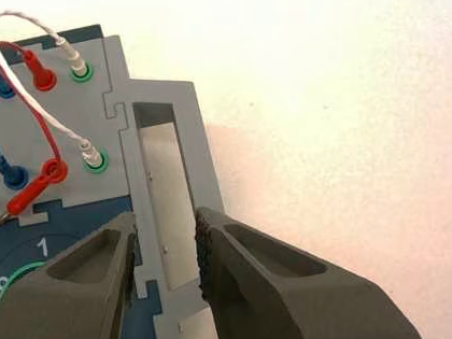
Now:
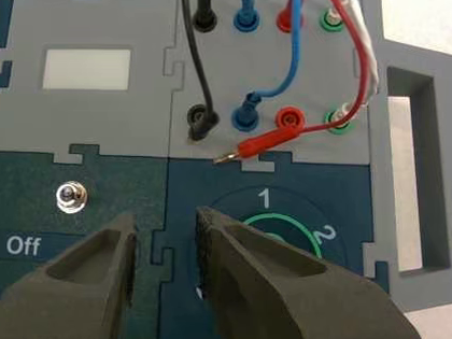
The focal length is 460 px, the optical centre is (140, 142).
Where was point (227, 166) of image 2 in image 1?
[7, 225]
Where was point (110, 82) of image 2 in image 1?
out of view
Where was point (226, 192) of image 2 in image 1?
[8, 249]
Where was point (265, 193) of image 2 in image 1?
[42, 242]
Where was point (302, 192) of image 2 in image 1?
[75, 233]
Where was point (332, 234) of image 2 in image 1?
hidden
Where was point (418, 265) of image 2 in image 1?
hidden
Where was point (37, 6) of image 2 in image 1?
out of view
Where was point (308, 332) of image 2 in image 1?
on the gripper
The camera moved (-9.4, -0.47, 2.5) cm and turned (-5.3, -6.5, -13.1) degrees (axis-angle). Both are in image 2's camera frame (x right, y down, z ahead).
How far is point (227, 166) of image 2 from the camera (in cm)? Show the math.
Match in image 1: (7, 225)
Lens distortion: small
Corrected for the turn = (7, 225) rotated by (5.3, 6.5, 13.1) degrees = (53, 155)
Disparity in x = 53 - 227 = -174 px
Pixels from centre = 53 - 140 = -87 px
Depth = (focal length · move right - pixels from centre · move ahead) / disparity = (460 · (-9.4) - (-87) · 2.5) / (-174) = (-4324 - (-217.5)) / (-174) = -4106.5 / (-174) = 23.6 cm
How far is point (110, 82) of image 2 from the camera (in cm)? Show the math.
Match in image 1: out of view, so can't triangulate
Estimated depth ≈ 25.4 cm
